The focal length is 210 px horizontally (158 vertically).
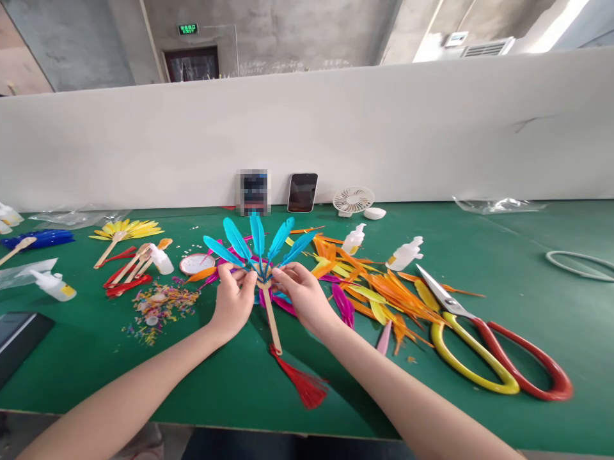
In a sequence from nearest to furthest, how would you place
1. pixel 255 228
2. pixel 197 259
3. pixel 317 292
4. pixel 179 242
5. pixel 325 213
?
pixel 317 292, pixel 255 228, pixel 197 259, pixel 179 242, pixel 325 213

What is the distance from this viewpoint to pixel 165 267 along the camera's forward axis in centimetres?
33.5

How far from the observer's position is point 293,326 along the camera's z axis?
1.078 ft

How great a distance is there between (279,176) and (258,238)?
1.376 ft

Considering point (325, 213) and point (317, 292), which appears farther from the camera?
point (325, 213)

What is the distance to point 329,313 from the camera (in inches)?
10.71

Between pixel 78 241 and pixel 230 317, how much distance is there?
53.3 centimetres

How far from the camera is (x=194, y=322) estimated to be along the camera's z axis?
287 mm

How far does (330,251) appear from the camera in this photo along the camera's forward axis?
49.2 centimetres

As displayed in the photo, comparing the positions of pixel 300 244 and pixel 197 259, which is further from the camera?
pixel 197 259

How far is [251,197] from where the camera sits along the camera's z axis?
23.24 inches

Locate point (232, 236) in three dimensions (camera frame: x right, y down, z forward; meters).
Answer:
(-0.110, 0.013, 0.303)

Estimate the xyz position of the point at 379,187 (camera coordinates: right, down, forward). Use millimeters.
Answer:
(215, -182, 801)

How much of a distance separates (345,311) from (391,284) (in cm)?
11.6

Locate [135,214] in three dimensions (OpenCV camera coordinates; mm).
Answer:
(-535, -68, 529)

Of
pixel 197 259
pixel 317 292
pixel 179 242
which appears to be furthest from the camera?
pixel 179 242

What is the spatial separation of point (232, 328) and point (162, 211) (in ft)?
1.817

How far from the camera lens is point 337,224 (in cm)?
62.8

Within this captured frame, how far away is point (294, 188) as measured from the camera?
1.325 metres

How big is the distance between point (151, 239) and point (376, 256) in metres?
0.540

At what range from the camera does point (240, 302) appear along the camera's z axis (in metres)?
0.258

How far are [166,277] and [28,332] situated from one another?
23.3 centimetres
